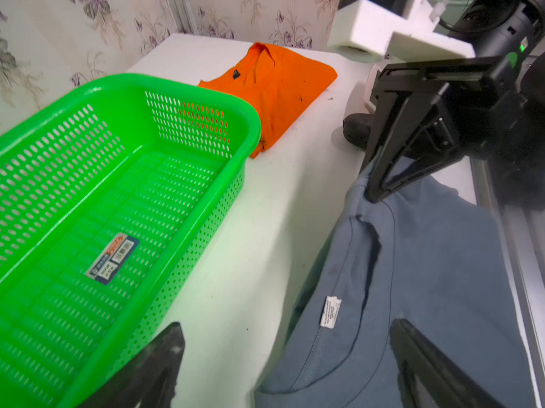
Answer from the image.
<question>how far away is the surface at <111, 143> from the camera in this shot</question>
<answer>35.3 cm.</answer>
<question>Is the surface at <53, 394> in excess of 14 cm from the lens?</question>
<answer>Yep.</answer>
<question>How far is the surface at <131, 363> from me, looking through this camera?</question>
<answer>7.4 cm.</answer>
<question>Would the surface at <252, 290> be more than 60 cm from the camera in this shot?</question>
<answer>Nope.</answer>
